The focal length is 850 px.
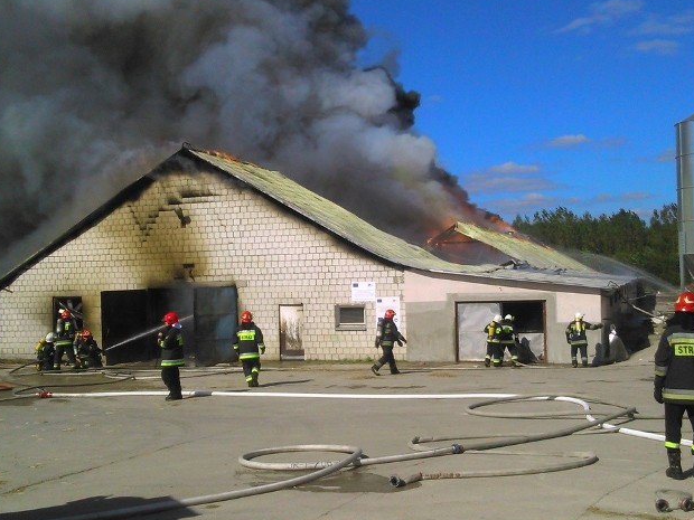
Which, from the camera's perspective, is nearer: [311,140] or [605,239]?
[311,140]

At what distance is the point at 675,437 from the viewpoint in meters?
7.43

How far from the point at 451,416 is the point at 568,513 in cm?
522

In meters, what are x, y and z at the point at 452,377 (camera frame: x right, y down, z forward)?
(2.17, 2.42, 17.59)

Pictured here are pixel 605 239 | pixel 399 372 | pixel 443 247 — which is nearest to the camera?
pixel 399 372

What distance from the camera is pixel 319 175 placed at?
3367cm

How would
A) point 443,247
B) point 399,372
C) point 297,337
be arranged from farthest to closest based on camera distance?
point 443,247 > point 297,337 > point 399,372

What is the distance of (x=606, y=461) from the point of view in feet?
27.0

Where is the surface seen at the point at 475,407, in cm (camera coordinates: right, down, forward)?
(177, 205, 1185)

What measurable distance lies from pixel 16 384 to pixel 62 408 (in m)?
5.23

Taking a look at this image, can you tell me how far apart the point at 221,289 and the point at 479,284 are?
693 cm

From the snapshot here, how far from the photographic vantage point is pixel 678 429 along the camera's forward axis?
293 inches

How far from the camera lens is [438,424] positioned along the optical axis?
1088 cm

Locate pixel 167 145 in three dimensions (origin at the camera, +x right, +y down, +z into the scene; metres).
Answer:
(-5.83, -3.71, 27.39)

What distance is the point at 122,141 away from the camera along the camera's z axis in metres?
30.1

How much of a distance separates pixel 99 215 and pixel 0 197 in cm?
923

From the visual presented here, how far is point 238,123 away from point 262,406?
20.9m

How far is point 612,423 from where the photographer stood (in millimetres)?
10540

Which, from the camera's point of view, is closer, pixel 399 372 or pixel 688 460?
pixel 688 460

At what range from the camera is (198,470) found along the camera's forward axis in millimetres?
8392

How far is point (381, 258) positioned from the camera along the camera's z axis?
21.4 m

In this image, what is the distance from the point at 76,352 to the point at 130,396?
759cm

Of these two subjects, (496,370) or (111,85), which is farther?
(111,85)
